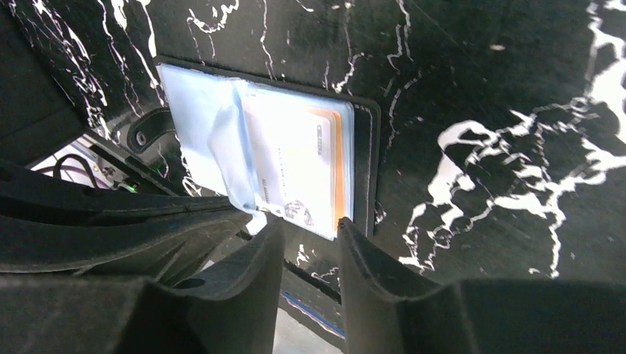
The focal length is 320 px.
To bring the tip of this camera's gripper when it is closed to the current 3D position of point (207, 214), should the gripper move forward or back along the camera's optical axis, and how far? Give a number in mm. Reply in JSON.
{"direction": "forward", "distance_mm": 24}

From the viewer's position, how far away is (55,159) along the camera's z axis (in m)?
0.403

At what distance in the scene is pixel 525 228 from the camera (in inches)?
5.49

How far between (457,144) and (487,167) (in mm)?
15

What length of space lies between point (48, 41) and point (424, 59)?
0.338 meters

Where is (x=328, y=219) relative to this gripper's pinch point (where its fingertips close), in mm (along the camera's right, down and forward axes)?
(12, 6, 54)

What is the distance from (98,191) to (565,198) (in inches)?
7.87

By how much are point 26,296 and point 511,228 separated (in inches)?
6.40

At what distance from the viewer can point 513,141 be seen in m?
0.118

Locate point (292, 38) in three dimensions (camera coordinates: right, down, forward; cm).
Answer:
(-0.9, -6.3, 14.2)

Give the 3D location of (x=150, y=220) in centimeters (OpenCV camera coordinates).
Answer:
(-7.8, 2.0, 15.4)

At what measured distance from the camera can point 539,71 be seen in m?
0.100

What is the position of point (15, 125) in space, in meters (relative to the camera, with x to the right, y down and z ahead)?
(-0.302, -0.055, 0.320)

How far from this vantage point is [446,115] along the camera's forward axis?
0.413ft

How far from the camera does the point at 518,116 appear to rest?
0.112 m

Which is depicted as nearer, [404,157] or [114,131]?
[404,157]

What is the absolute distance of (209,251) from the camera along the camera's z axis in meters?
0.188

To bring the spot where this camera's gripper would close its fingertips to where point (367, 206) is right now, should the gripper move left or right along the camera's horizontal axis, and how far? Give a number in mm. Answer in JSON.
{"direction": "right", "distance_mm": 33}

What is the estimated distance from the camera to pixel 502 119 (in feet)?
0.378

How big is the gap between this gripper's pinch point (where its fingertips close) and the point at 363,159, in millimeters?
43

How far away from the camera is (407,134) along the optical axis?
142 mm

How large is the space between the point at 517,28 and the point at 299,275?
0.924ft

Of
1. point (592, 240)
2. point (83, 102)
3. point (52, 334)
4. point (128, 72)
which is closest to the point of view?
point (52, 334)

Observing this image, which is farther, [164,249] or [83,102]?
[83,102]

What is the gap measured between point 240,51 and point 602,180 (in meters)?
0.163

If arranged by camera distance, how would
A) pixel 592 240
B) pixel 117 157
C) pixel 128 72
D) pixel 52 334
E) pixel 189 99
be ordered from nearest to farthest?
1. pixel 52 334
2. pixel 592 240
3. pixel 189 99
4. pixel 128 72
5. pixel 117 157

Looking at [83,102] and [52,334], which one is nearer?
[52,334]
